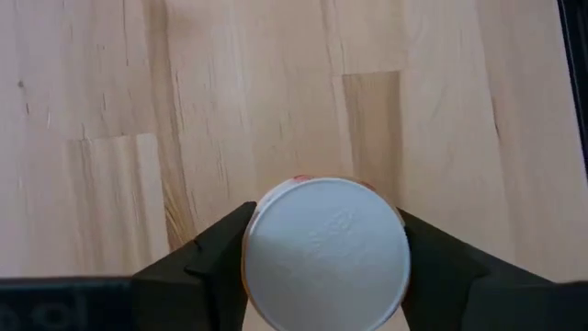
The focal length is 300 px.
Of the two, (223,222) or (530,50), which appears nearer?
(223,222)

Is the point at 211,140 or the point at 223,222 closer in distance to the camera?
the point at 223,222

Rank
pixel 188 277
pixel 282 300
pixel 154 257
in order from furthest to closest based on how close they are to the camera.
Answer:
pixel 154 257 → pixel 282 300 → pixel 188 277

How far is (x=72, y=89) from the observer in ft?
0.455

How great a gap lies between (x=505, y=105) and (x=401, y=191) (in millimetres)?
79

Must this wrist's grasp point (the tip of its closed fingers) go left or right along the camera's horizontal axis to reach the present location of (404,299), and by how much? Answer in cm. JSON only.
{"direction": "right", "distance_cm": 2.2}

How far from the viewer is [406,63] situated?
158 mm

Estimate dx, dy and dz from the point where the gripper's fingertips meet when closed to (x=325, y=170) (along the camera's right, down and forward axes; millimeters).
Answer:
(5, -18, 41)

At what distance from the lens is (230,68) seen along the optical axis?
14.8 centimetres

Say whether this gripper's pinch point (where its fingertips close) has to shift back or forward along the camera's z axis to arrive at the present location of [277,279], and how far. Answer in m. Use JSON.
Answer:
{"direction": "back", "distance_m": 0.029}

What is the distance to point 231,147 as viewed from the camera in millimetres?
146

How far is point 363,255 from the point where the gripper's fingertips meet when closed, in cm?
2.9

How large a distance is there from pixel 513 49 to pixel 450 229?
10.8 cm

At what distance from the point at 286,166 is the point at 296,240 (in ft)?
0.230

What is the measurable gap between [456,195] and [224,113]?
0.418ft

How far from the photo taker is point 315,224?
8.2cm

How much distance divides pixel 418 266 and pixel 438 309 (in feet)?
0.038

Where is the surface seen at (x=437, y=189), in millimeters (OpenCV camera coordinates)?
(75, 11, 156)

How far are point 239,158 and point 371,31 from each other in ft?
0.317

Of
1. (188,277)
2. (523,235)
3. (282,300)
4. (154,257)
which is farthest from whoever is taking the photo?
(523,235)

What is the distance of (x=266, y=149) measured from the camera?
0.484 ft

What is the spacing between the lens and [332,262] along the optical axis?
0.268 feet

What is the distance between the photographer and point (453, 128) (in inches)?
6.28

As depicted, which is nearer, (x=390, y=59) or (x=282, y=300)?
(x=282, y=300)

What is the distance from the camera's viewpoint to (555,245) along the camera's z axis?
0.533 feet

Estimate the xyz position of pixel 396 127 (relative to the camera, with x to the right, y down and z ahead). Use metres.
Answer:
(0.053, -0.021, 0.156)

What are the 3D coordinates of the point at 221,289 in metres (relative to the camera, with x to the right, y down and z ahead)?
(-0.017, 0.028, 0.067)
